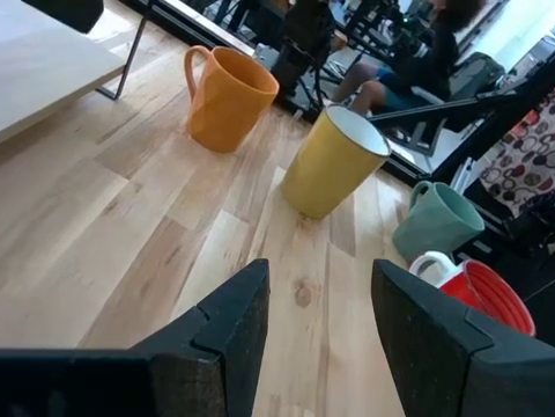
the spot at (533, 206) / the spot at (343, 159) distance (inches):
23.7
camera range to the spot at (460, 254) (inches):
31.7
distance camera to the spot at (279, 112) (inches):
26.0
